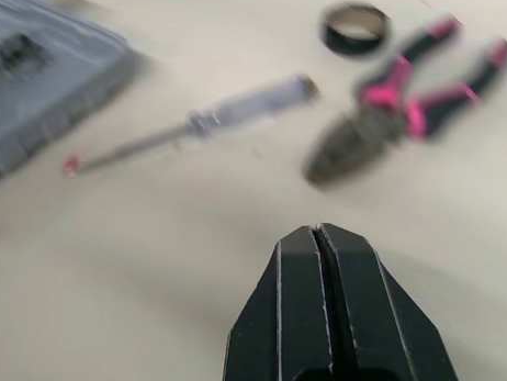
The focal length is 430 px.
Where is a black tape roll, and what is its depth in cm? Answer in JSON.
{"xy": [355, 27], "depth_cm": 27.4}
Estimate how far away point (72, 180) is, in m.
0.210
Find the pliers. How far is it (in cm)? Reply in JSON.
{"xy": [384, 118], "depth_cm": 21.1}
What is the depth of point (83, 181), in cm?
20.9
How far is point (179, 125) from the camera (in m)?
0.231
